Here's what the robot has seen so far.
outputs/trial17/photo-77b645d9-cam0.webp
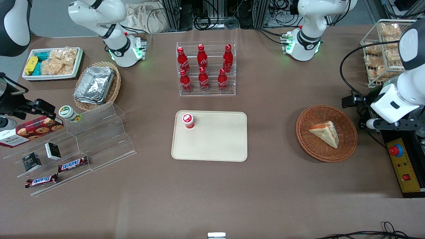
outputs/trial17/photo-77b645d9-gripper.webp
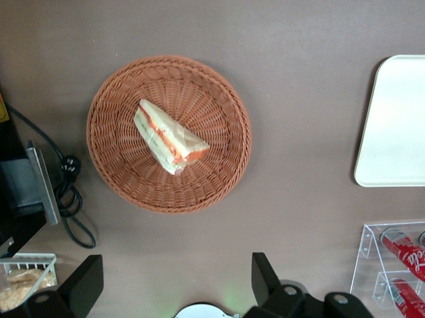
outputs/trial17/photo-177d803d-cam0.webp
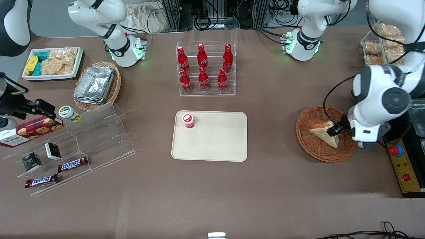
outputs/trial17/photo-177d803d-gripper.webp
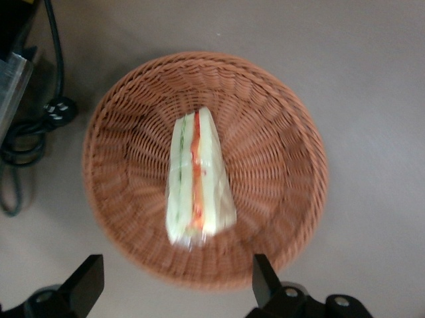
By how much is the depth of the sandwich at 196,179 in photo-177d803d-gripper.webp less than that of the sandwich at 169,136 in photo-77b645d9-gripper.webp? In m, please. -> 0.161 m
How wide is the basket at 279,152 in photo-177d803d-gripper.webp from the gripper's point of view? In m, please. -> about 0.286 m
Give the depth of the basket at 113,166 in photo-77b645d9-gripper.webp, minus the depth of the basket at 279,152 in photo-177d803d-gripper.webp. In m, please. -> 0.170 m
